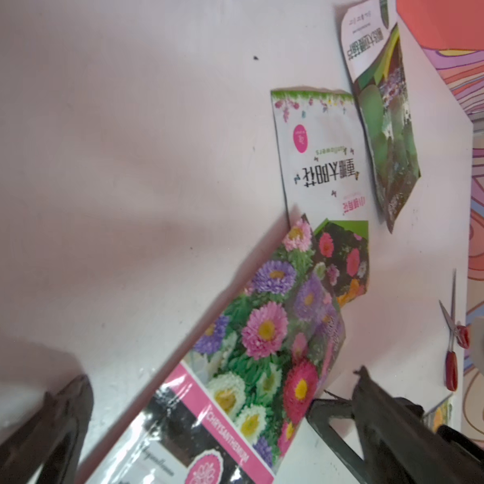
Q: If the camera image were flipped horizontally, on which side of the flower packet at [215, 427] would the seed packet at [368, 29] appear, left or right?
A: left
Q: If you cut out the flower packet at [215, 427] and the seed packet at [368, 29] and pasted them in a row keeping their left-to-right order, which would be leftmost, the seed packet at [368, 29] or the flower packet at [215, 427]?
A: the flower packet
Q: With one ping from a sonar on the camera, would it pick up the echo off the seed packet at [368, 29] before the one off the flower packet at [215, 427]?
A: no
